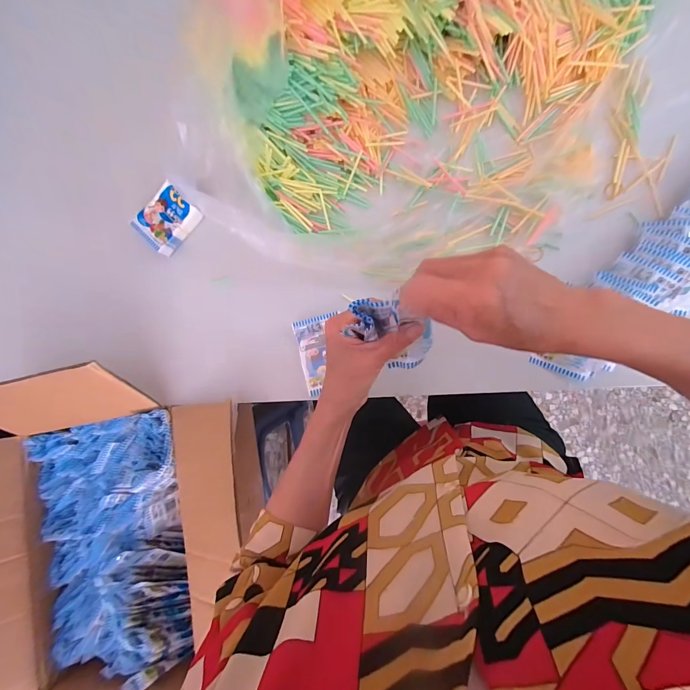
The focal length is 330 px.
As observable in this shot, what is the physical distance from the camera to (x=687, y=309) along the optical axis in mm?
376

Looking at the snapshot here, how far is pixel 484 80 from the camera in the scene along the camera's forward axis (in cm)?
44.1

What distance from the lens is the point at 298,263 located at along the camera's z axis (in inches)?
17.24

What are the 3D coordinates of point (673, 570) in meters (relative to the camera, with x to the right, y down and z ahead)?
(0.179, 0.122, 0.178)

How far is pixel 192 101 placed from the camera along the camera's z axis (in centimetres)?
39.0

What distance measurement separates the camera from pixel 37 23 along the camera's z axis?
2.756 ft

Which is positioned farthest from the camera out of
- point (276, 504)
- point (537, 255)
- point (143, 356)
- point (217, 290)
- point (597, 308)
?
point (217, 290)

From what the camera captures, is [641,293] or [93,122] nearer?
[641,293]

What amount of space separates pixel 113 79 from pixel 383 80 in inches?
43.41

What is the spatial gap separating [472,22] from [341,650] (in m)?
0.638

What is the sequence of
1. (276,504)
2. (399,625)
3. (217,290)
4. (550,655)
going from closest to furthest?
(550,655)
(399,625)
(276,504)
(217,290)

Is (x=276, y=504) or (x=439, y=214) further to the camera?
(x=439, y=214)

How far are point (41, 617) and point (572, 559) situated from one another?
0.753 m

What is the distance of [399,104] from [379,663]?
0.586 m

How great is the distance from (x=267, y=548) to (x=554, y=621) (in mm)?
253

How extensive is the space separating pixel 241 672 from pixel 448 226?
0.465 m

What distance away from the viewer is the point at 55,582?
1.722ft

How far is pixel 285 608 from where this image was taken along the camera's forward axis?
234mm

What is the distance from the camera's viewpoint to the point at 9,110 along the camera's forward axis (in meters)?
0.818

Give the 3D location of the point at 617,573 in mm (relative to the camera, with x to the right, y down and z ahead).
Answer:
(158, 132, 189)

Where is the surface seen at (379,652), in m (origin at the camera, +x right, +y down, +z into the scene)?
(0.021, 0.184, 0.195)

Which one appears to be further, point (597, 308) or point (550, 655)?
point (597, 308)

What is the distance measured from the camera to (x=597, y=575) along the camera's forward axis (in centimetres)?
19.2
